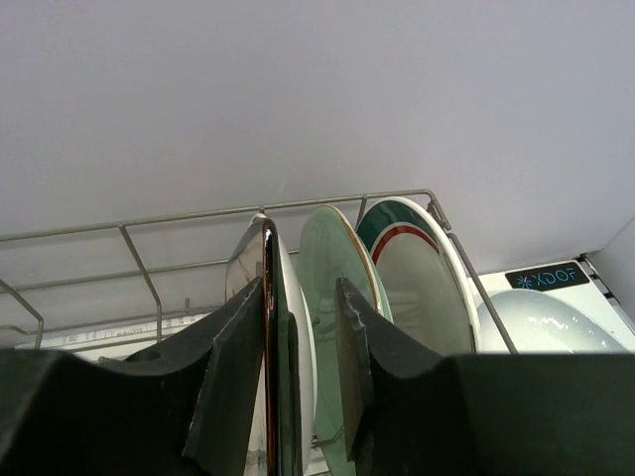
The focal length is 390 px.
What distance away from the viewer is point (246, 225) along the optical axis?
1.112 feet

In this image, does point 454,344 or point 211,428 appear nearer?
point 211,428

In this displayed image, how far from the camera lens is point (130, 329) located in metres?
0.40

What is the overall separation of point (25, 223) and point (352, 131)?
0.25m

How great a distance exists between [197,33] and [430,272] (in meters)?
0.20

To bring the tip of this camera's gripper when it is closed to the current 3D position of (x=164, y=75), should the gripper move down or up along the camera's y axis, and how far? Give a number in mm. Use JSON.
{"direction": "up", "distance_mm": 114}

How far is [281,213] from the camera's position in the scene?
337mm

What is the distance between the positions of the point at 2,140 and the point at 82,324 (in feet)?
0.69

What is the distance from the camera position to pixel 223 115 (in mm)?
252

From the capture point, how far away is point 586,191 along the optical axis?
41.8 centimetres

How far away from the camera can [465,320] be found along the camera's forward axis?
215 millimetres

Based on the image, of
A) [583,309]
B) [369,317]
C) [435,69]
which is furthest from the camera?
[583,309]

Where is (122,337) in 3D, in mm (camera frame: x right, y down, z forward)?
(-199, 95, 392)

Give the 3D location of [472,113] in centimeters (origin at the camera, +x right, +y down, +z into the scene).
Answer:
(12.0, -10.1, 29.8)

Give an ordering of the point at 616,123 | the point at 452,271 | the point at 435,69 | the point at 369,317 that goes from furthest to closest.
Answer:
the point at 616,123, the point at 435,69, the point at 452,271, the point at 369,317

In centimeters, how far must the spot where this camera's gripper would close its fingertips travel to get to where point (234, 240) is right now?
21.3

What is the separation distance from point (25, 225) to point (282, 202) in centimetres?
19.1

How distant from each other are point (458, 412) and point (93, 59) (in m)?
0.25

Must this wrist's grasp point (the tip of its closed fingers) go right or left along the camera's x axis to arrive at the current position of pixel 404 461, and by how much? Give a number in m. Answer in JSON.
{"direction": "right", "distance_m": 0.017}

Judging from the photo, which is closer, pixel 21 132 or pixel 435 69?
pixel 21 132

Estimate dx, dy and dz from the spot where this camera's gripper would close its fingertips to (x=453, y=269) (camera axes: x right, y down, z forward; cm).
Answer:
(8.2, -0.2, 6.6)

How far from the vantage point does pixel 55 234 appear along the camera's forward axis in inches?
11.45

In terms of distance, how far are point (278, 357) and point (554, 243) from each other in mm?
476

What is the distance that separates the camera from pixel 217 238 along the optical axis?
1.122 ft

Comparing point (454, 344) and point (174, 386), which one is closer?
point (174, 386)

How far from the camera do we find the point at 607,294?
0.51 metres

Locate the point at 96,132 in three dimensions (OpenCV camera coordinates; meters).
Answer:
(-0.138, -0.069, 0.240)
